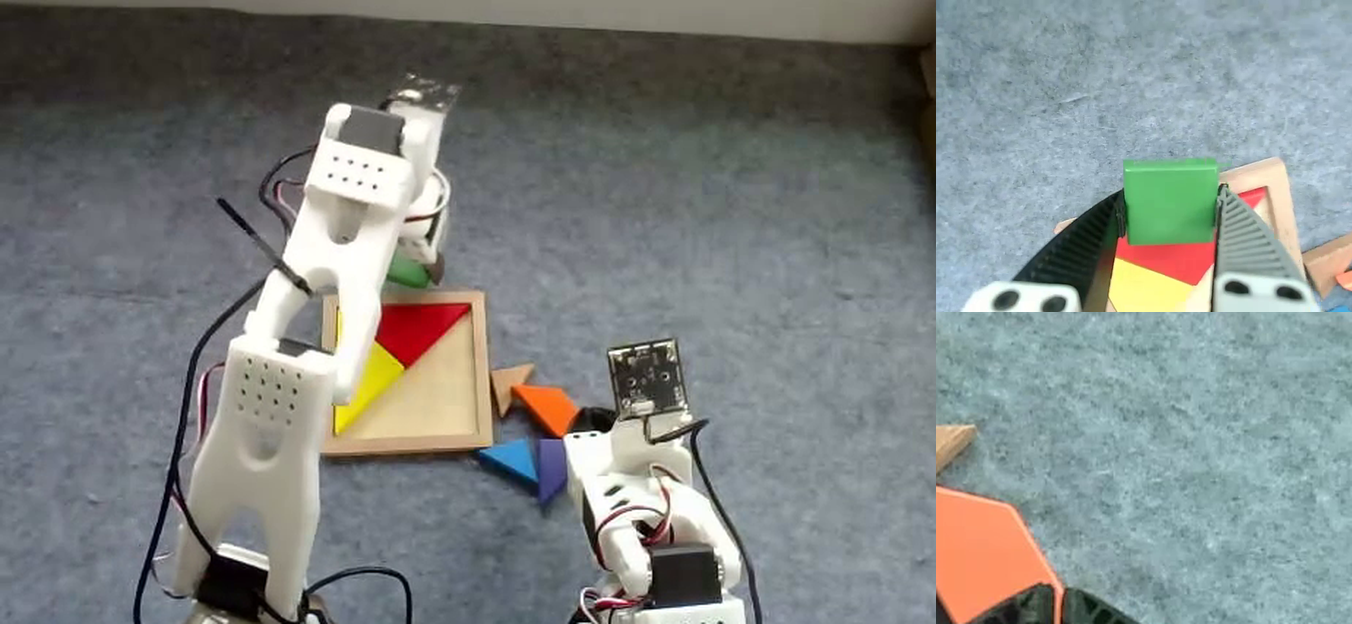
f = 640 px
the orange parallelogram at (x=966, y=544) depth (from camera)	14.5 centimeters
the point at (x=1027, y=329) depth estimate	18.6 centimeters
estimated depth of the point at (x=1067, y=470)	17.0 centimeters
